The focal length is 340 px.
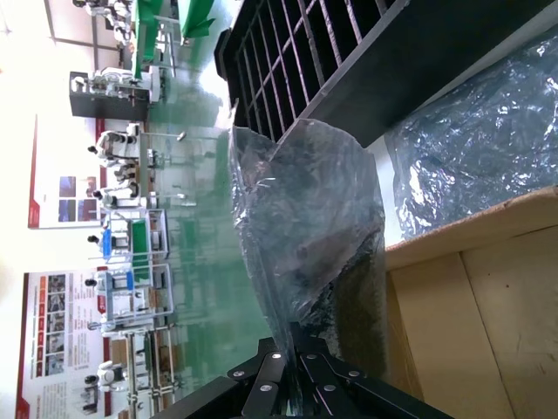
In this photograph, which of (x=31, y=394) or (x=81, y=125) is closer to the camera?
(x=31, y=394)

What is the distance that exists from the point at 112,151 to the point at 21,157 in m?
3.329

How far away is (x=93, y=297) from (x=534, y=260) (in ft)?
23.743

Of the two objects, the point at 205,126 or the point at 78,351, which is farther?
the point at 78,351

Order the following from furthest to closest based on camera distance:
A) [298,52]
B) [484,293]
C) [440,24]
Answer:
[298,52] → [484,293] → [440,24]

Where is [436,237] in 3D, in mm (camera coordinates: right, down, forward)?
(131, 25, 279)

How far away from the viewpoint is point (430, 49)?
1.080 feet

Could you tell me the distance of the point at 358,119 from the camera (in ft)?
1.487

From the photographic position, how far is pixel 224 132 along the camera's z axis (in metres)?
3.546

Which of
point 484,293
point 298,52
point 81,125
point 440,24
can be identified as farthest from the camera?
point 81,125

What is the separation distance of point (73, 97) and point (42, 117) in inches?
33.39

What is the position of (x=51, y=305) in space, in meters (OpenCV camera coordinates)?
(-4.115, 1.771, 6.172)

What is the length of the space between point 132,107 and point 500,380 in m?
7.424

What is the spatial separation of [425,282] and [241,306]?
2.957 meters

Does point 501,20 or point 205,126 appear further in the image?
point 205,126

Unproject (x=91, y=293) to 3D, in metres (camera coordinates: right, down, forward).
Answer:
(-3.459, 1.607, 6.358)

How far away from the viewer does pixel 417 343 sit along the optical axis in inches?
18.55

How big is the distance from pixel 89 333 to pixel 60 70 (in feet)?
16.961

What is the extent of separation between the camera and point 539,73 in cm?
33.5

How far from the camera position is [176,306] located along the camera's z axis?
5720 mm

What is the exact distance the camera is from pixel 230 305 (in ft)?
11.436

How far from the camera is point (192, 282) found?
4824 mm

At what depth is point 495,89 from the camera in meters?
0.371
